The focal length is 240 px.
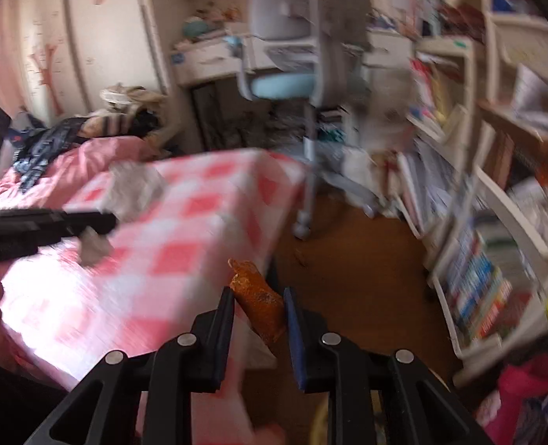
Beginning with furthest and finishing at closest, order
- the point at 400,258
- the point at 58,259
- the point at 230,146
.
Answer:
the point at 230,146 → the point at 400,258 → the point at 58,259

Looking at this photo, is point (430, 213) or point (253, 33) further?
point (430, 213)

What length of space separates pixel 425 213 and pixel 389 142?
289 millimetres

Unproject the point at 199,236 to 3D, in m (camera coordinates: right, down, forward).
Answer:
(-0.086, 0.015, 0.271)

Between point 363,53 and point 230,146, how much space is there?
1011mm

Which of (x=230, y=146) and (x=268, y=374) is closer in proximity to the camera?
(x=268, y=374)

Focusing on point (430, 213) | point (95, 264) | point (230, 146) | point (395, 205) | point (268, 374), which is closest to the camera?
point (95, 264)

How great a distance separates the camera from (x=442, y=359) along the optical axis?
44.1 centimetres

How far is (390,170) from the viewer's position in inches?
30.43

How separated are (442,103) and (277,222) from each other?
554 millimetres

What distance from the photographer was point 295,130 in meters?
1.403

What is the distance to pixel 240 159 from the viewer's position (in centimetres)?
43.8

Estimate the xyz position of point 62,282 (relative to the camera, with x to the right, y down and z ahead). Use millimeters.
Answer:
(-295, 80, 232)

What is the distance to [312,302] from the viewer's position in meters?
0.667

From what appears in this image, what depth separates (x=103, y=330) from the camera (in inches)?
6.83

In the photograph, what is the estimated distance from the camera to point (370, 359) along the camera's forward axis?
68 mm

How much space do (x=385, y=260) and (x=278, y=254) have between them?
14.59 inches

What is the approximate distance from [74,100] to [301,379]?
1.772 metres

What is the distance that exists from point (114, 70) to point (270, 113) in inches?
40.32

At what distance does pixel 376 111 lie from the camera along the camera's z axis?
2.324 ft

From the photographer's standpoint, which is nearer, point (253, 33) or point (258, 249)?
point (258, 249)

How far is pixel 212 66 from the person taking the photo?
38.55 inches

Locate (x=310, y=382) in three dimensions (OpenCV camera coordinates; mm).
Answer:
(12, 49, 63)
